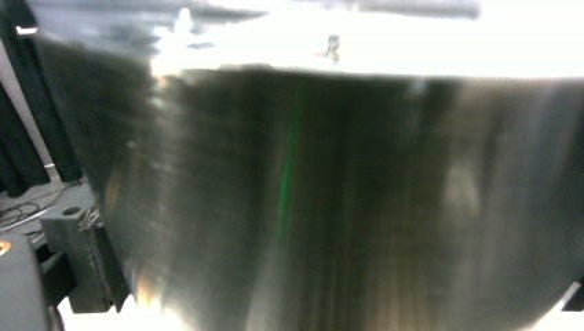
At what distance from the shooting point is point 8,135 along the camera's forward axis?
1537 mm

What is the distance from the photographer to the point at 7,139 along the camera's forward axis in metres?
1.540

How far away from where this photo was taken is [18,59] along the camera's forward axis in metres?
1.395
